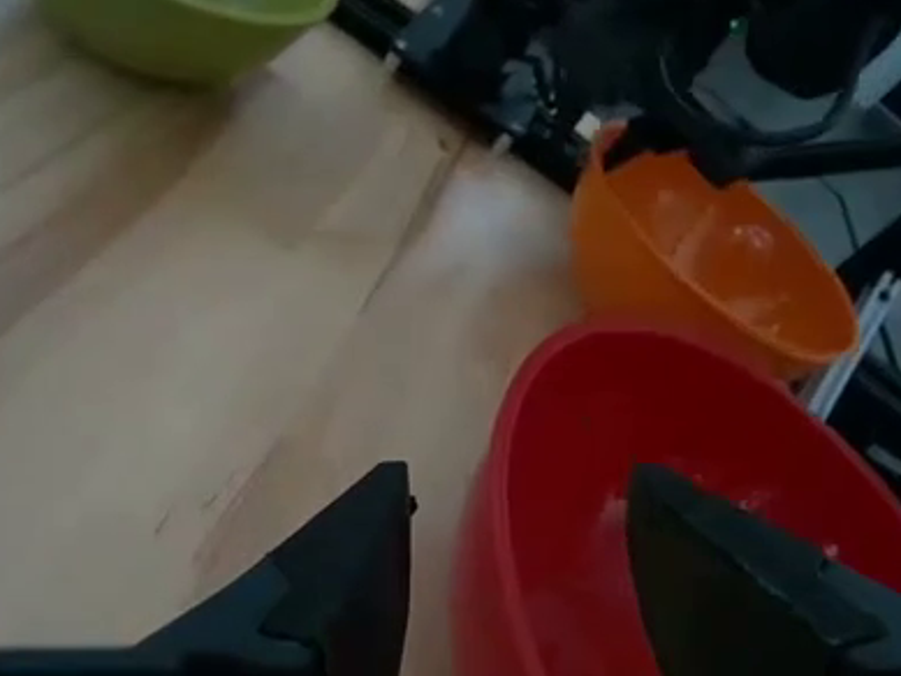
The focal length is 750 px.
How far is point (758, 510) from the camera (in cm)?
36.7
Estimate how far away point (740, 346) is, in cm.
42.5
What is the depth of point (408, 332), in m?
0.417
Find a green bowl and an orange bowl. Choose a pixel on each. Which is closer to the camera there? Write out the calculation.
Green bowl: at (186, 10), depth ≈ 35.9 cm
Orange bowl: at (784, 306), depth ≈ 53.9 cm
Comparison: 35.9 < 53.9
Closer to the camera: green bowl
